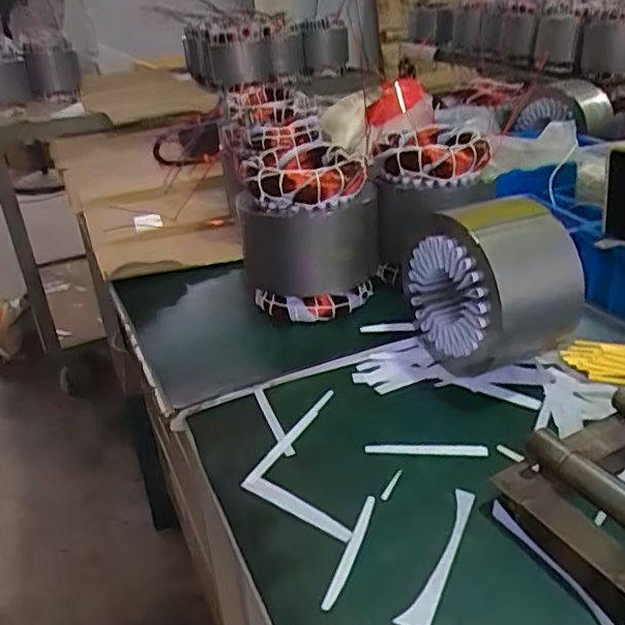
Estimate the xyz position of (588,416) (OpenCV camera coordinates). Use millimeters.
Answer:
(238, 90, 534)

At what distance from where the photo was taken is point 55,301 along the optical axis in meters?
2.031

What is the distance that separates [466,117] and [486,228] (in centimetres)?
64.6

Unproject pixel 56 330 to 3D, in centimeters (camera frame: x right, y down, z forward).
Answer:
(-77.8, 5.5, 187.7)

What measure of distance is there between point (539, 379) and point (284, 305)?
0.272 metres

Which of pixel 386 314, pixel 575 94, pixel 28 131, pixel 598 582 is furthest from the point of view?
pixel 28 131

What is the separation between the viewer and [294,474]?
496 millimetres

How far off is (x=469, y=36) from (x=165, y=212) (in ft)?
5.078

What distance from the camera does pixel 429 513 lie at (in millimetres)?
451

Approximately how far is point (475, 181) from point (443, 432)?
0.321 meters

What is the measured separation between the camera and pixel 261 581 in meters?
0.413

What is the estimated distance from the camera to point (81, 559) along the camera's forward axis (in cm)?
145.3

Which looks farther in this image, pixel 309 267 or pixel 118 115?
pixel 118 115

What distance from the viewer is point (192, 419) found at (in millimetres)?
562

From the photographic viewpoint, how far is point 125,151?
1343 millimetres

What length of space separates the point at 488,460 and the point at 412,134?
1.413 ft

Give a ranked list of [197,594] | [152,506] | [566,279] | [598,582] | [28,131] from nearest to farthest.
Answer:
[598,582]
[566,279]
[197,594]
[152,506]
[28,131]

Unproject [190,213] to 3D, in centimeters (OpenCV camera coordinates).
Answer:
(-19.7, -16.0, 100.0)

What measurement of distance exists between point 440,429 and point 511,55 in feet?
5.806

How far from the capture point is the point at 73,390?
1.886 meters

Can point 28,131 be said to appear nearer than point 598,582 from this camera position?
No

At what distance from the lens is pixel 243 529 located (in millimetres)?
456

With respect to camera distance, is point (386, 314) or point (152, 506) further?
point (152, 506)
